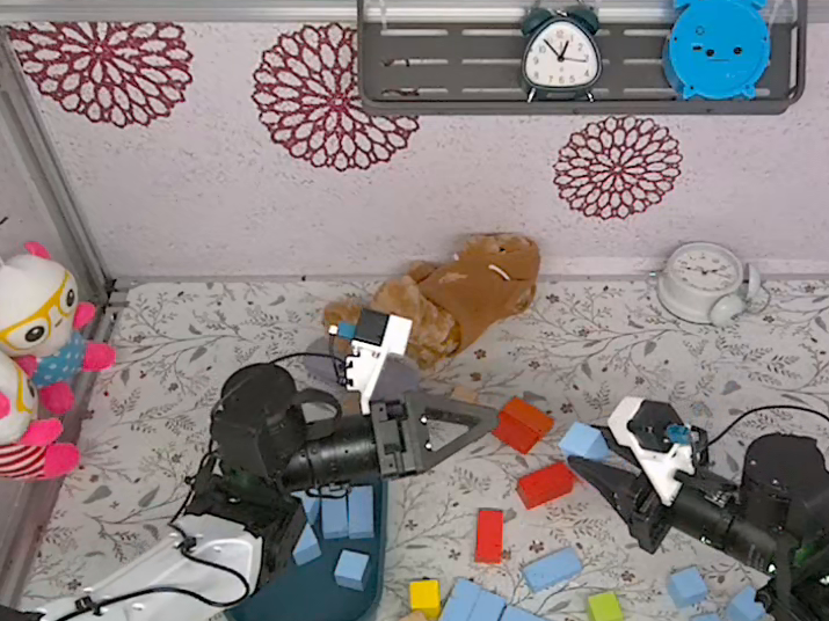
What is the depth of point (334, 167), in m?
1.138
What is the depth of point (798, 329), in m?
1.189
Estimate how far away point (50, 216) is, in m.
1.149
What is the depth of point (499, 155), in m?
1.133
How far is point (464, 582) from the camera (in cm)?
94.2
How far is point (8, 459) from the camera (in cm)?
93.8
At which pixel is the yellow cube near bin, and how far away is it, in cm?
(424, 594), 91.8 cm
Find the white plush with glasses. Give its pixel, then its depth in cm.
(29, 306), 94.8 cm
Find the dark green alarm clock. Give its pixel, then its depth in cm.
(562, 66), 91.8 cm
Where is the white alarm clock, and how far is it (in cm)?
(704, 280), 119.6 cm
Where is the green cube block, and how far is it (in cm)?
(606, 613), 90.2 cm
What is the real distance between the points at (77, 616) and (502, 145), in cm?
80.8
